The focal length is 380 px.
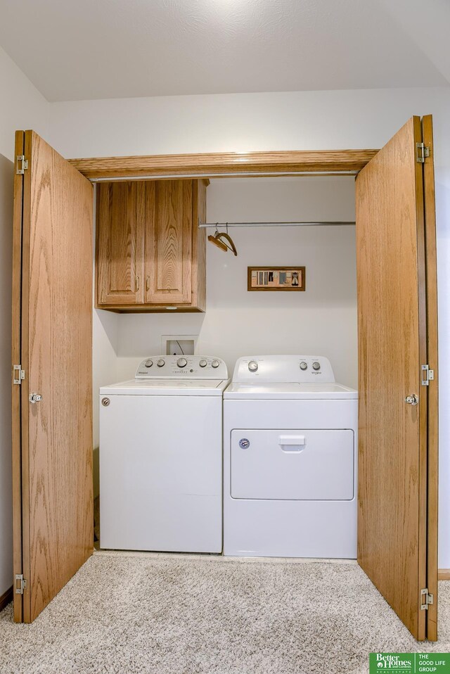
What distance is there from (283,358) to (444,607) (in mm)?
1588

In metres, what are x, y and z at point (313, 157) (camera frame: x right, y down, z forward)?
(0.44, -0.90, 1.92)

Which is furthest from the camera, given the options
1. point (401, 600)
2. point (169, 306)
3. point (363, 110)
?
point (169, 306)

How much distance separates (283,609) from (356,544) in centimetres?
60

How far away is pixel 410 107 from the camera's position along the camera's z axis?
1.95m

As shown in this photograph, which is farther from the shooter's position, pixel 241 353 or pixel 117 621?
pixel 241 353

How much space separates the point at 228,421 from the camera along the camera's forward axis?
212cm

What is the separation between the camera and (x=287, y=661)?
4.62 feet

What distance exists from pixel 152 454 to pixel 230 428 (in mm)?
465

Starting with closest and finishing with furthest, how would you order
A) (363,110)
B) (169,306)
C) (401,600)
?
(401,600), (363,110), (169,306)

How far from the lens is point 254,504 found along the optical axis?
6.89ft

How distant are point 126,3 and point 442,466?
2.45 metres

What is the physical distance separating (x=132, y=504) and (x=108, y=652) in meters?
0.76

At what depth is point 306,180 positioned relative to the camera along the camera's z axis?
2.89 m

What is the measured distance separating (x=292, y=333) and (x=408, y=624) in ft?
6.02

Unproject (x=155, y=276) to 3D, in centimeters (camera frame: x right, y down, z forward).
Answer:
(-47, -41, 259)

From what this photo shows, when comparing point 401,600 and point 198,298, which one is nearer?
point 401,600

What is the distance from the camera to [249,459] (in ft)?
6.92

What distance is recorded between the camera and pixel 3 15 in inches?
60.0

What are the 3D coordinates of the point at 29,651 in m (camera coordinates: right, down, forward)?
(-0.74, 1.19, 1.45)

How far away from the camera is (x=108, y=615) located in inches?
64.6

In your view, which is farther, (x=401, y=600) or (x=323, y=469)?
(x=323, y=469)

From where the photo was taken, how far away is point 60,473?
181cm
